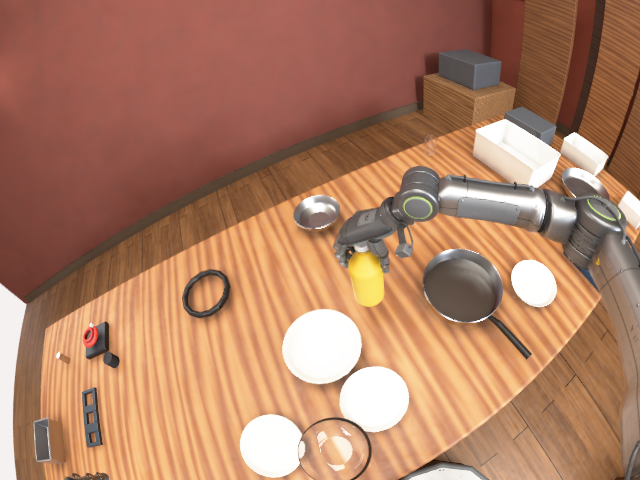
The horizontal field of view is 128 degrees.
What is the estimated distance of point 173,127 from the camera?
227.5 centimetres

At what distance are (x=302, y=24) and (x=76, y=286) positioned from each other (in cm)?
366.0

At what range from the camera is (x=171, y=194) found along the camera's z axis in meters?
2.71

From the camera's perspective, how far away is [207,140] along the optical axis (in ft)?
8.28

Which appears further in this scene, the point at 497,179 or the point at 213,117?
the point at 213,117

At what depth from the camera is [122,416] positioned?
698mm

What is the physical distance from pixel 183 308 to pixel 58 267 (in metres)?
3.09

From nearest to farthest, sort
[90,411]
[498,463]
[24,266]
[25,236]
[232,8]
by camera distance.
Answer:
[90,411]
[498,463]
[232,8]
[25,236]
[24,266]

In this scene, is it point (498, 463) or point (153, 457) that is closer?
point (153, 457)

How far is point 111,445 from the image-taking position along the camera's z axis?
62.4 cm

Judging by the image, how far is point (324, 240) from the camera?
41.13 inches

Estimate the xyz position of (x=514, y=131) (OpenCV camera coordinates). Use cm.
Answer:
(97.6, -54.4, 113.6)

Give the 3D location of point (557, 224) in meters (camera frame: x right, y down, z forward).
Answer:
(0.372, -0.024, 0.340)

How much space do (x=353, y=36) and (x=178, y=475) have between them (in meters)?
3.37

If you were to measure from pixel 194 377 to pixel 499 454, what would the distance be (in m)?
1.56

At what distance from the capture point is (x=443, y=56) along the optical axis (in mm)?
2494

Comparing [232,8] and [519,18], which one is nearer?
[232,8]

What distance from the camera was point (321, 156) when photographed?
295.1 centimetres

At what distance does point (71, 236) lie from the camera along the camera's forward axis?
92.77 inches

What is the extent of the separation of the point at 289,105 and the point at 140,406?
2.73 m

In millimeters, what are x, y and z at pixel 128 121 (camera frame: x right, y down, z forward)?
(-1718, -1063, 2017)

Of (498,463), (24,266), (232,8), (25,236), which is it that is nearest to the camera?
(498,463)

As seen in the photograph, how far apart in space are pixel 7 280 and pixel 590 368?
19.326 ft
